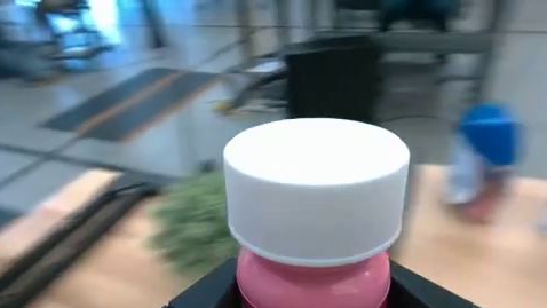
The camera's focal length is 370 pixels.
the blue-capped bottle @ (x=488, y=144) measured width (inches) ... 2.0
nearer the camera, the blue-capped bottle @ (x=488, y=144) or the pink bottle @ (x=317, y=170) ... pink bottle
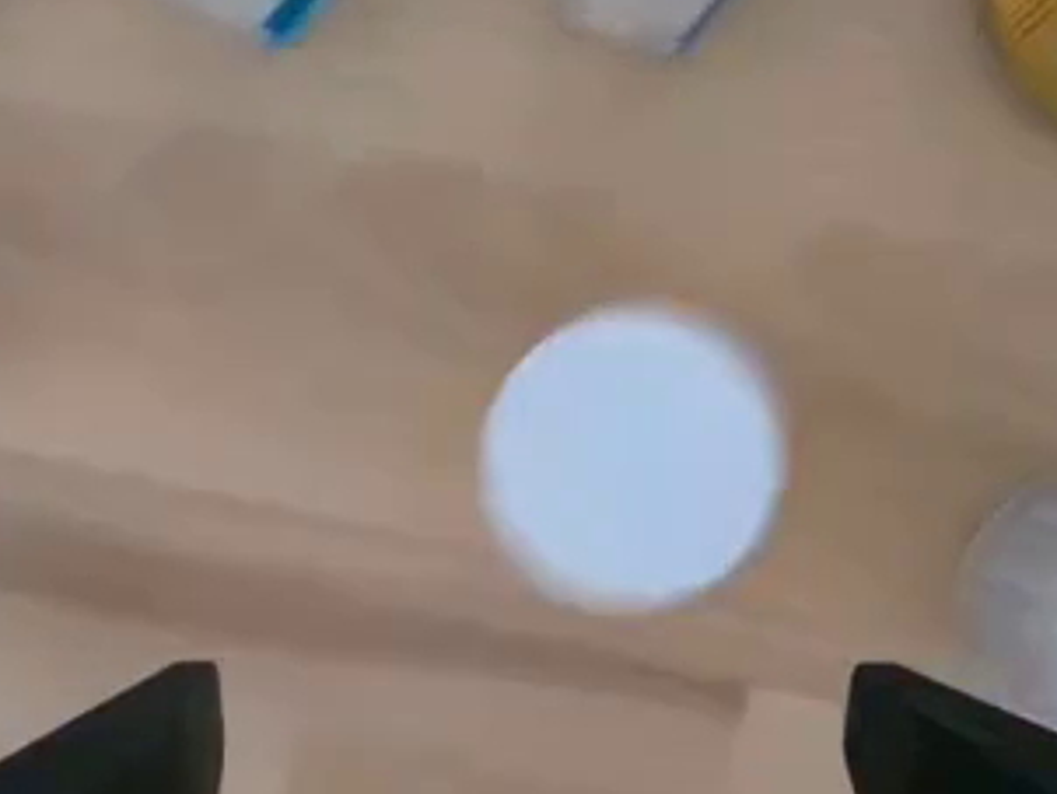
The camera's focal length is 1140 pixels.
the white cap @ (x=631, y=456) measured width (inches) ... 1.8
